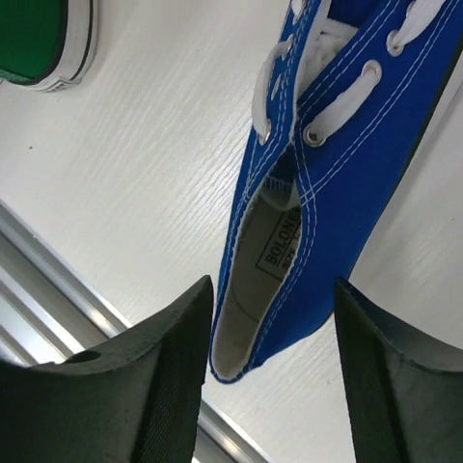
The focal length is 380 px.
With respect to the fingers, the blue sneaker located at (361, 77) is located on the right.
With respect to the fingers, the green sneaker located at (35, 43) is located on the left.
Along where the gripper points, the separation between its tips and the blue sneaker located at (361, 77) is 58 millimeters.
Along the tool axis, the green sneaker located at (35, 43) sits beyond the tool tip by 124 millimeters.
